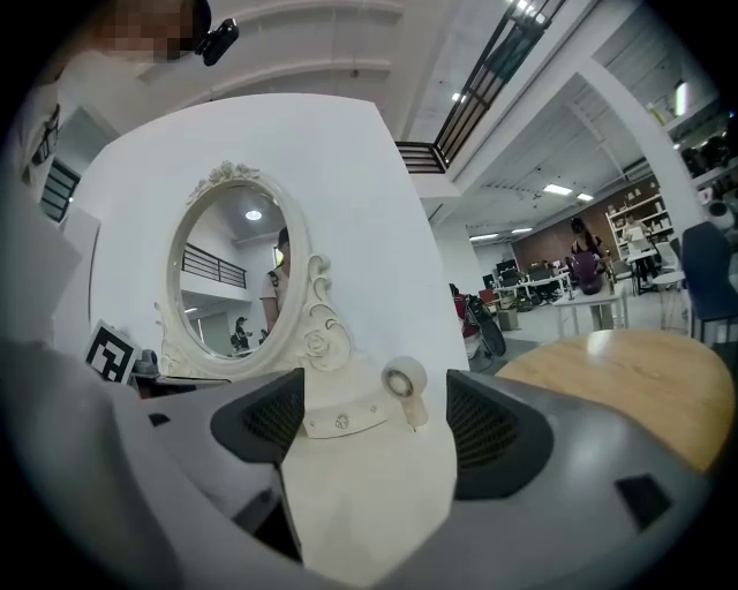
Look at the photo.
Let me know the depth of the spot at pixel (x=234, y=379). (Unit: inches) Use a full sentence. The spot at pixel (x=234, y=379) appears at a camera distance of 14.1 inches.
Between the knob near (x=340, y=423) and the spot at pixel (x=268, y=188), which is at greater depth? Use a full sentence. Between the knob near (x=340, y=423) and the spot at pixel (x=268, y=188), the greater distance from the camera belongs to the spot at pixel (x=268, y=188).
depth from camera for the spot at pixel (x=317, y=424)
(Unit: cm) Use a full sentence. The camera is separated from the spot at pixel (x=317, y=424) by 28.9 centimetres.
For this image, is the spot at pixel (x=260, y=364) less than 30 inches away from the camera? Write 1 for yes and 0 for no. 1
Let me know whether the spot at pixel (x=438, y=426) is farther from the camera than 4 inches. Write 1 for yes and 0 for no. 1
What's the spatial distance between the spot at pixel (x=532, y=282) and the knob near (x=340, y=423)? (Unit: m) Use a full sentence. The spot at pixel (x=532, y=282) and the knob near (x=340, y=423) sit about 5.880 metres from each other.
